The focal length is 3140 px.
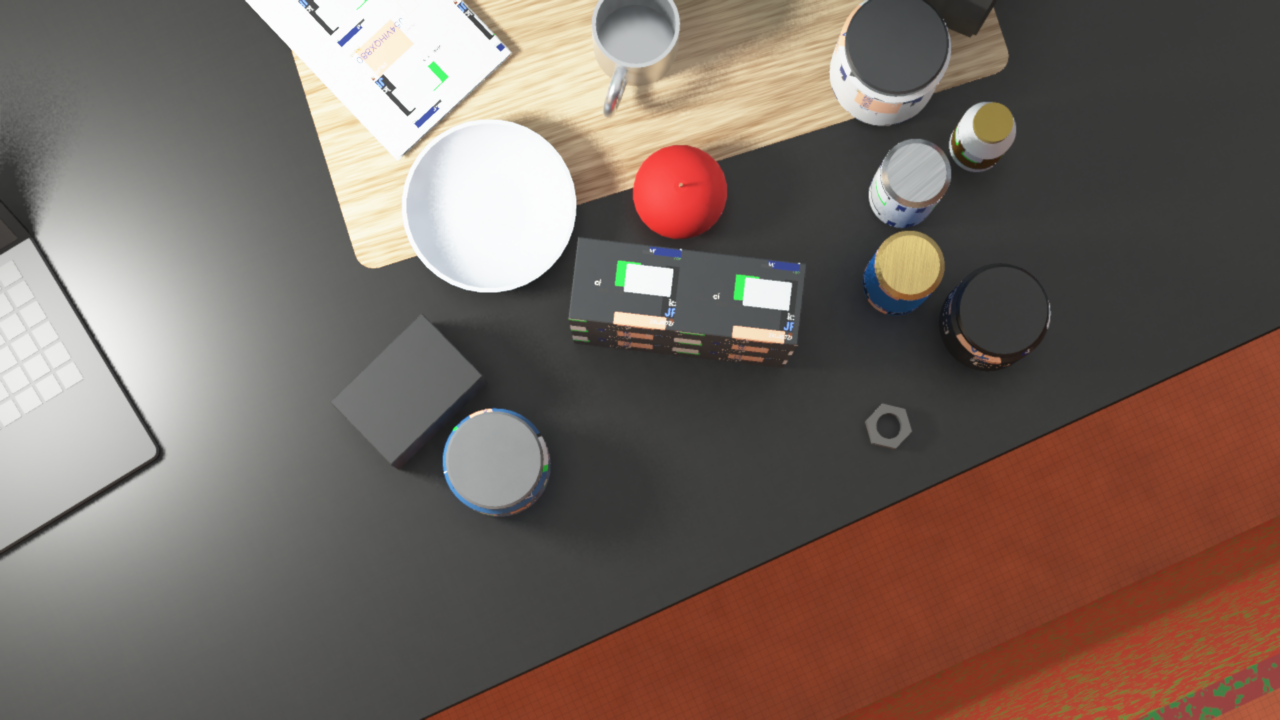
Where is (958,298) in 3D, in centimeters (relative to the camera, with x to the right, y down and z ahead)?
(24.3, -4.7, 239.4)

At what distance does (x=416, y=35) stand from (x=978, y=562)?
3.633 feet

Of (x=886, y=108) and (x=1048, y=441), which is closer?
(x=886, y=108)

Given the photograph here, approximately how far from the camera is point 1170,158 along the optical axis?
99.08 inches

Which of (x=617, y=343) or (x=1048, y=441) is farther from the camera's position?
(x=1048, y=441)

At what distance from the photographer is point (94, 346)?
249.1cm

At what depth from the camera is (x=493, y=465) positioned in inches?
94.32

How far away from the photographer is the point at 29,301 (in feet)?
8.180

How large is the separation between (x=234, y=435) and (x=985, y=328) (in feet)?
1.975

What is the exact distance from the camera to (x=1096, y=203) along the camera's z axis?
2.514 meters

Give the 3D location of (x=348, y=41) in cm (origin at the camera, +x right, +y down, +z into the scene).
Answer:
(-23.3, -25.5, 250.8)

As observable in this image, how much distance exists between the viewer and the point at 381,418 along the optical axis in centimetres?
241.5

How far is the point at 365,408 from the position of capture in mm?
2416

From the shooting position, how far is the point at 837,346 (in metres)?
2.504

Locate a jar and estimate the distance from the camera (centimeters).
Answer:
(889,60), 237.7 centimeters

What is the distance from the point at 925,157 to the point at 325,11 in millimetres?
502

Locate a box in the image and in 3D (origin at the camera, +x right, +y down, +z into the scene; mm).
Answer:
(409,392), at (-178, 25, 2417)

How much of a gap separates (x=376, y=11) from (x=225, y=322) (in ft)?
0.907
